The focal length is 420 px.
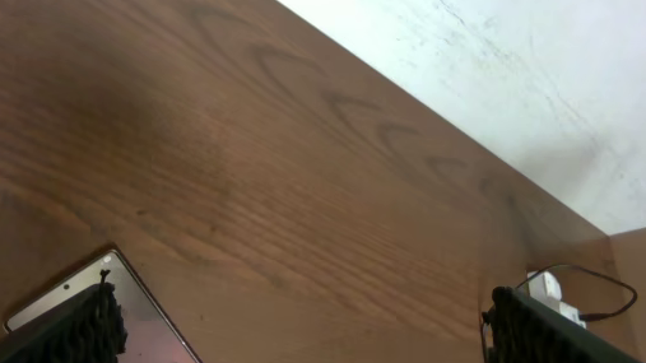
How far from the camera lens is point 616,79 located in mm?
595

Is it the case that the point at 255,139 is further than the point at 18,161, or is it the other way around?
the point at 255,139

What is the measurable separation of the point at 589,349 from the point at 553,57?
0.61 m

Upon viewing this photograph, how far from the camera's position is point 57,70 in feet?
1.06

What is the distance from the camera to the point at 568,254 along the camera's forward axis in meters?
0.85

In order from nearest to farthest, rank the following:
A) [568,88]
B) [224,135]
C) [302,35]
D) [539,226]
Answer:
[224,135]
[302,35]
[568,88]
[539,226]

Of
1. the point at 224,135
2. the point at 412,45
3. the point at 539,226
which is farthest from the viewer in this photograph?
the point at 539,226

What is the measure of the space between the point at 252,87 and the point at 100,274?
245mm

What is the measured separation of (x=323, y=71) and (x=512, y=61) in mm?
275

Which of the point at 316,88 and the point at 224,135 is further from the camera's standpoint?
the point at 316,88

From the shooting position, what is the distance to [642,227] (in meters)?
0.99

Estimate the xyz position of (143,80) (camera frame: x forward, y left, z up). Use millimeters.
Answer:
(369, 163, 91)

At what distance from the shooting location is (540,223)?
81.1cm

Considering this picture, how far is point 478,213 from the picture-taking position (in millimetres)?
670

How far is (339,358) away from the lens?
0.41 m

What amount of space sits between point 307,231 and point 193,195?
0.13 meters

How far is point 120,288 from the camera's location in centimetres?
29.8

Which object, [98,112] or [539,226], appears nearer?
[98,112]

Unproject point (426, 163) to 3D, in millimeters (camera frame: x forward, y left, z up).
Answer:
(620, -154, 27)

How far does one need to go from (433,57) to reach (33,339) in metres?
0.60

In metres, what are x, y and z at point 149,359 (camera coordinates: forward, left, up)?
(0.295, 0.123, -0.126)

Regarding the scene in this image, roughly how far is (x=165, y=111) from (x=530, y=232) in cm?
67.8

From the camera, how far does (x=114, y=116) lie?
0.34 metres
